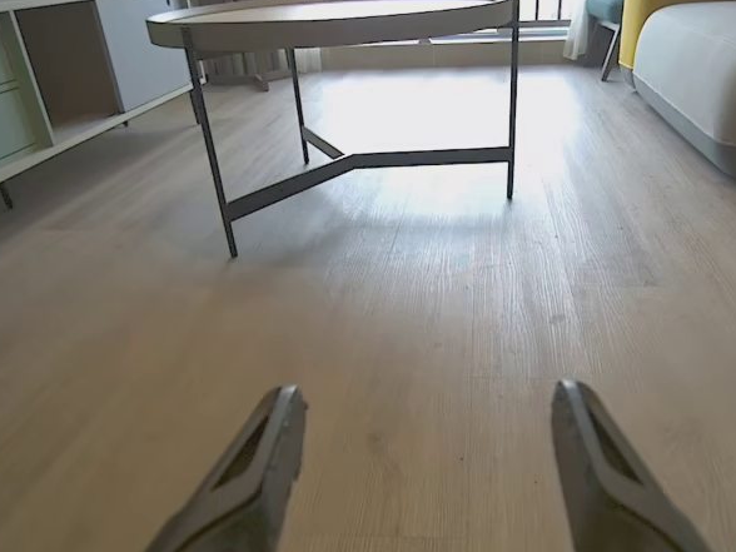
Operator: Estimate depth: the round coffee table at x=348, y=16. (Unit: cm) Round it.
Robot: 108 cm
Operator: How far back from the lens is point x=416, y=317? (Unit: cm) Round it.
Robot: 106 cm
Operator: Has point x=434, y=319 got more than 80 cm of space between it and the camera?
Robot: yep
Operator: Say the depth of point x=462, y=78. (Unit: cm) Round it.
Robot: 290 cm
